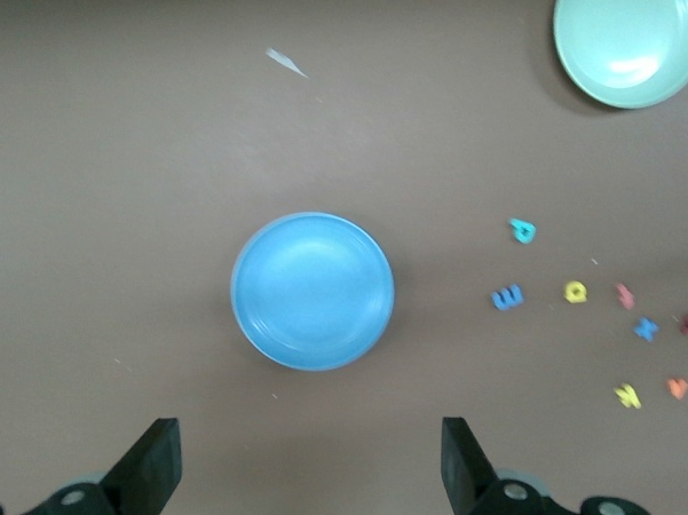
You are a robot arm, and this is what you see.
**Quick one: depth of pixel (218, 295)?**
About 0.562 meters.

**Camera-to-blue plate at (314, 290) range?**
Close to 0.563 meters.

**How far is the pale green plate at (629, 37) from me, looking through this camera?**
Estimated at 0.553 meters.

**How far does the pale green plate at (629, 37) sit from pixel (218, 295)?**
Best guess: 0.608 meters.

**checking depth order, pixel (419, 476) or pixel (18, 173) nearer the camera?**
Pixel (18, 173) is closest.

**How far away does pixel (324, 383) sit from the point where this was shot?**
Roughly 0.587 meters from the viewpoint.

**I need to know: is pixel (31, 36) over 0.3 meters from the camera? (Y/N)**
Y

